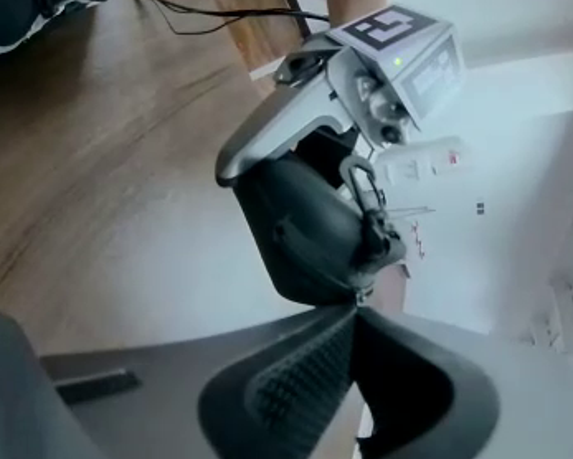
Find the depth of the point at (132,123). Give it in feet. Maybe 1.0 ft.
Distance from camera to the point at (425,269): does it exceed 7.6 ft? Yep.
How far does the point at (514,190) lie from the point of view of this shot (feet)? Depth: 6.9 ft.
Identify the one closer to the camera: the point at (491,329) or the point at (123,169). The point at (123,169) is in front.
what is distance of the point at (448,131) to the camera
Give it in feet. I'd say 6.6 ft.
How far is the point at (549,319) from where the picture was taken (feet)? The depth is 11.2 ft.
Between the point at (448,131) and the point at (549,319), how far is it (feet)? Roughly 16.7 ft.
